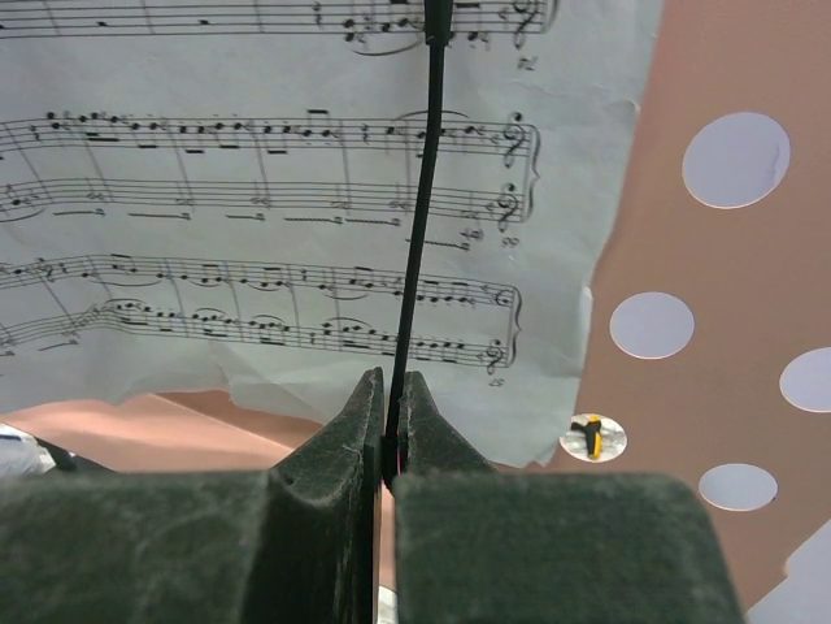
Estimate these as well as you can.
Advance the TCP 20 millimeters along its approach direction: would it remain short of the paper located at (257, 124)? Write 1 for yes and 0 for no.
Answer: 1
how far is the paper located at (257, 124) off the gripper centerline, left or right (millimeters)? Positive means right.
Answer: -36
